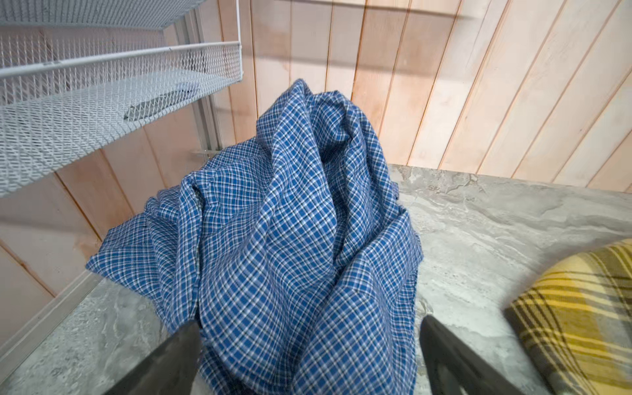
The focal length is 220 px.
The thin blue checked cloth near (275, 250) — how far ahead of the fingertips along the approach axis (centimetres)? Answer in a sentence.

In the pointing direction, the distance still to close between the jaws and the thin blue checked cloth near (275, 250) is 6.6 cm.

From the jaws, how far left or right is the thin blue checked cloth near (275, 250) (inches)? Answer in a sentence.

Compared with the fingertips, the thin blue checked cloth near (275, 250) sits off to the side by 0.9 in left.

